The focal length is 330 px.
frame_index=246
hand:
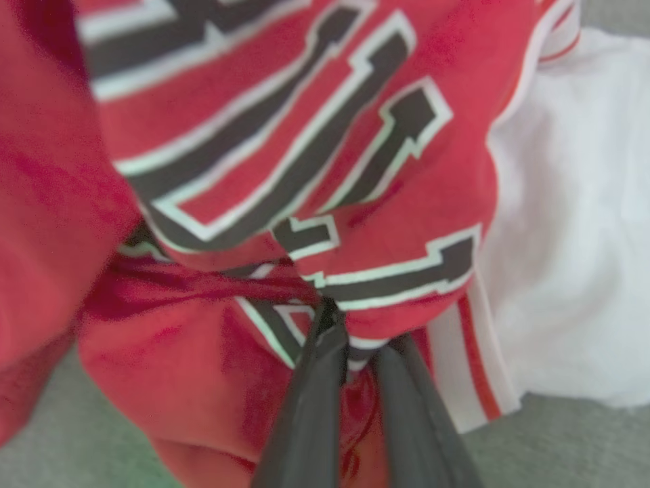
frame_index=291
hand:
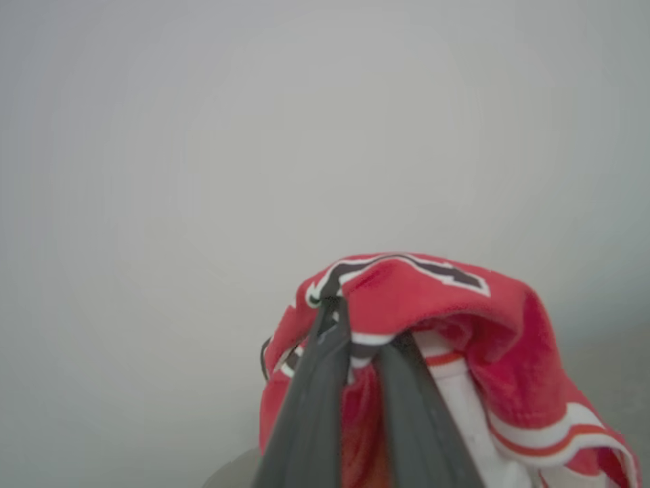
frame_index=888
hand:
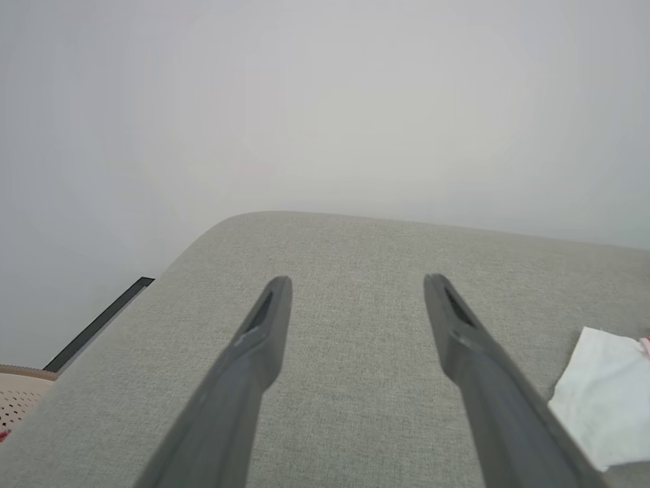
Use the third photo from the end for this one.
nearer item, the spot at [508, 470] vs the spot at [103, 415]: The spot at [508, 470].
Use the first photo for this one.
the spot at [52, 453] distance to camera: 11.5 centimetres.
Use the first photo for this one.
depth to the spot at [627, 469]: 8.5 centimetres.
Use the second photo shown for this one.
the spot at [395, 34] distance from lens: 33.3 centimetres.
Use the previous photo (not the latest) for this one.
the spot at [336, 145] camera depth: 38.6 centimetres.
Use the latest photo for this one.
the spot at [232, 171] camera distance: 67.2 centimetres.
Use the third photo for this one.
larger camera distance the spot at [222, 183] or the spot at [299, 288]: The spot at [222, 183].
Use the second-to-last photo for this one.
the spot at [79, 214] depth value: 41.4 centimetres.
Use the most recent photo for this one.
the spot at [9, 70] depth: 58.6 centimetres.
